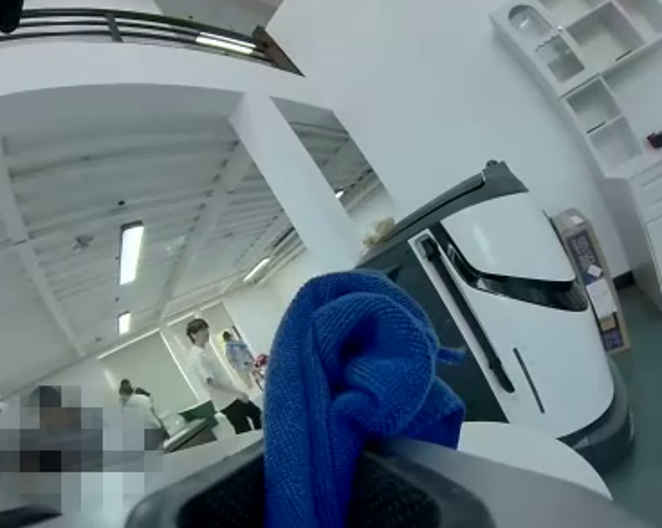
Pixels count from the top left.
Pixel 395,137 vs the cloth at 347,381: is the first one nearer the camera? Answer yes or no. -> no
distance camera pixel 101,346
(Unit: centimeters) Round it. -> 398 centimeters
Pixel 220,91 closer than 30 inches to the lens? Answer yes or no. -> no
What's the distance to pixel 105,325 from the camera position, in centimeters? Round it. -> 370 centimeters
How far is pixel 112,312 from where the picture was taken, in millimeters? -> 3568 millimeters
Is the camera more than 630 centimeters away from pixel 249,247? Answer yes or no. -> no
